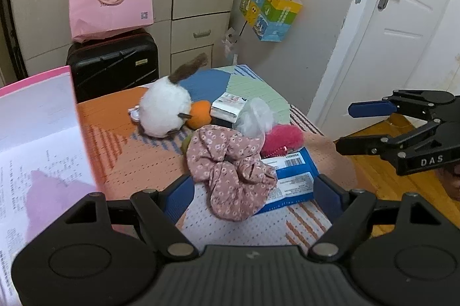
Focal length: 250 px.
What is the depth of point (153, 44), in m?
0.827
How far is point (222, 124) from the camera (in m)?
0.360
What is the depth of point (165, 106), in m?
0.309
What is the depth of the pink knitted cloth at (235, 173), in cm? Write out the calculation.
Actual span ≈ 11.6 cm
Opposite edges: (208, 125), (257, 211)
Span in pixels = √((257 − 208)² + (211 − 125)²) = 99 px
Distance from the camera = focal length × actual span / span in pixels = 250 × 11.6 / 99 = 29.3 cm
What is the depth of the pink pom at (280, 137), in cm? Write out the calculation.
Actual span ≈ 4.5 cm
Opposite edges: (279, 124), (283, 155)
Span in pixels = √((283 − 279)² + (155 − 124)²) = 31 px
Distance from the camera = focal length × actual span / span in pixels = 250 × 4.5 / 31 = 36.3 cm
